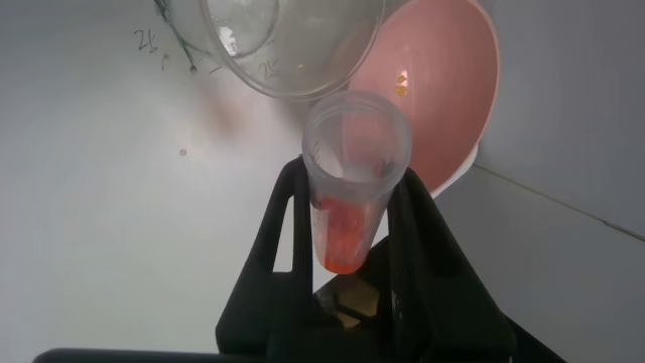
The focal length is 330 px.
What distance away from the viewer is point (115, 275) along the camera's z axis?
242 mm

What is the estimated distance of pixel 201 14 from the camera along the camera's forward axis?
19.9 centimetres

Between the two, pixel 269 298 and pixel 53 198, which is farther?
pixel 53 198

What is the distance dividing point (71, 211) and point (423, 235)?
224 mm

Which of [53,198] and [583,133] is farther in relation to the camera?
[583,133]

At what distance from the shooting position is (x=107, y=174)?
0.692ft

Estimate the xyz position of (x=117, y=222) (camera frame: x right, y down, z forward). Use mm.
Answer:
(-142, 26, 227)

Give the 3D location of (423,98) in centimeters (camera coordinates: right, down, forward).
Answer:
(9.3, -7.8, 29.4)

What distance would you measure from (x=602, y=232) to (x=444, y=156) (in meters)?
0.20

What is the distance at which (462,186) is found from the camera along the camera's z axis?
48.9 cm

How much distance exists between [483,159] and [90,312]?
440mm

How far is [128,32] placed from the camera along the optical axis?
186 millimetres

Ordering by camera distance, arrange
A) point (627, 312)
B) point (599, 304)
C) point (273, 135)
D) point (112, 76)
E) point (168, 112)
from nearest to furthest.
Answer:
point (112, 76), point (168, 112), point (273, 135), point (627, 312), point (599, 304)

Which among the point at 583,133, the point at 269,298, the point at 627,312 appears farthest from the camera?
the point at 627,312

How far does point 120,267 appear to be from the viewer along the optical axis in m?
0.24

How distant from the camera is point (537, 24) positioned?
0.27 metres

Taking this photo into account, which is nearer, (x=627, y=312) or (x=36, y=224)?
(x=36, y=224)

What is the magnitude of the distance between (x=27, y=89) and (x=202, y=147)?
0.10 meters

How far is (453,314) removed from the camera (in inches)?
2.76

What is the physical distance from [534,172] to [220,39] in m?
0.35

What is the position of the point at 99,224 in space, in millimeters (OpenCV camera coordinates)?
(-151, 27, 221)

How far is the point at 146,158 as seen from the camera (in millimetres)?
219

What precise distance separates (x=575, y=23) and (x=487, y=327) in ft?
0.93
